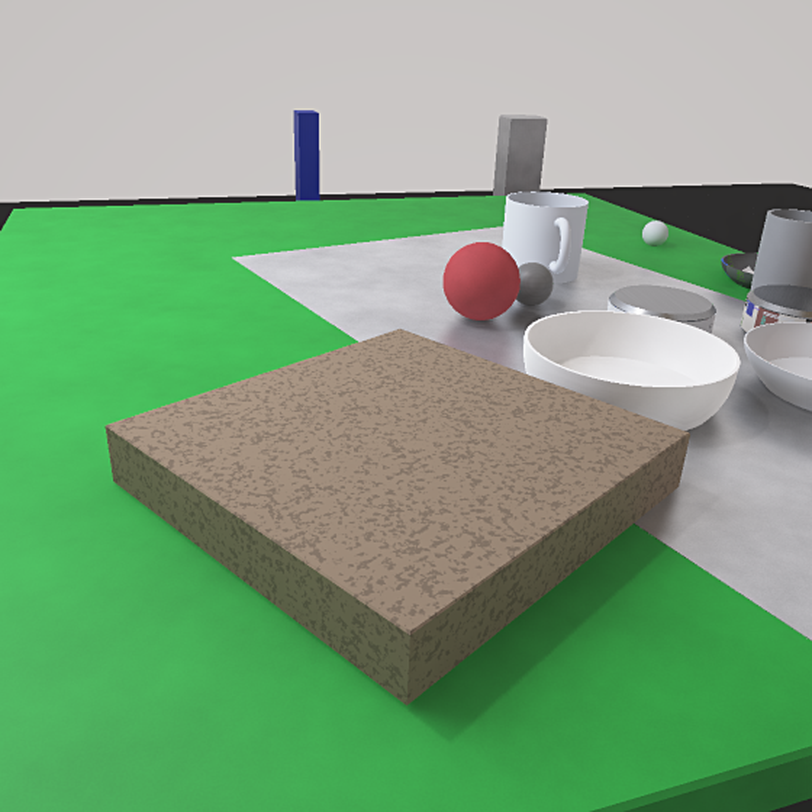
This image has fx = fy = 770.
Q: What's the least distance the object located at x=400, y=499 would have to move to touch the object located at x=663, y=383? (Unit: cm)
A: 1.9
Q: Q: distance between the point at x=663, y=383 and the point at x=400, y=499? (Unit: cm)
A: 28.7
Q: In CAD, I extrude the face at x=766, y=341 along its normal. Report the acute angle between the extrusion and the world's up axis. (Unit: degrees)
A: 58
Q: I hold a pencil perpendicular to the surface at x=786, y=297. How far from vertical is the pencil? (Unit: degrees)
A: 0
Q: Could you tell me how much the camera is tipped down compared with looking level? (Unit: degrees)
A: 26
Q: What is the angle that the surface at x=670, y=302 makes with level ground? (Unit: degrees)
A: 0
